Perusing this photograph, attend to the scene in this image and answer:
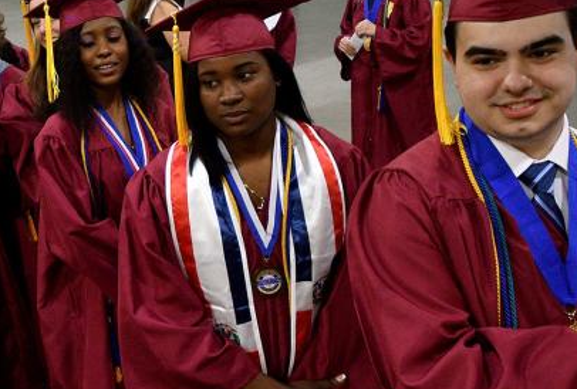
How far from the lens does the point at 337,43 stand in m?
4.87

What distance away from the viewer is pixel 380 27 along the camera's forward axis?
4590mm

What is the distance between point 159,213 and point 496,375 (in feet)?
2.81

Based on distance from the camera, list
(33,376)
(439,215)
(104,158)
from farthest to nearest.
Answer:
(33,376)
(104,158)
(439,215)

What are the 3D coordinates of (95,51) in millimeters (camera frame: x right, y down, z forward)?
(-566, -420, 2312)

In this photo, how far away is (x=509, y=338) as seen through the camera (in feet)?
4.33

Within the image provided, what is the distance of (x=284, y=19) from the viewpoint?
14.5ft

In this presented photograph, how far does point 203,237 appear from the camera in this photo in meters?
1.86

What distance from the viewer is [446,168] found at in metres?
1.48

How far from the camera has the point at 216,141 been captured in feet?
6.34

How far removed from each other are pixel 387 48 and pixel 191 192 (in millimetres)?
2851

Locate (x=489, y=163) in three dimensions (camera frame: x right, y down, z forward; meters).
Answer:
(0.34, -0.06, 1.47)

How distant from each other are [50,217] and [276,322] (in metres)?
0.72

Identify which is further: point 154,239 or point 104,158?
point 104,158

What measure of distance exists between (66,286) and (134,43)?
77 cm

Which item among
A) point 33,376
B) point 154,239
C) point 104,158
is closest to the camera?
point 154,239

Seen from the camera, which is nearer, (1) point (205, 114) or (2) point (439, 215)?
(2) point (439, 215)

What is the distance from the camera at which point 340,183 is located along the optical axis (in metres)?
1.96

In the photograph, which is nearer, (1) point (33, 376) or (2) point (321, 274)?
(2) point (321, 274)

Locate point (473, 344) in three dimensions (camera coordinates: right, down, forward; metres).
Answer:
(0.28, 0.23, 1.36)

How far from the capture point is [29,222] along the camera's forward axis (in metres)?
2.94

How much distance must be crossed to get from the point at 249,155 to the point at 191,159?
14 cm

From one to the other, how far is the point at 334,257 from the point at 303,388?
308 mm
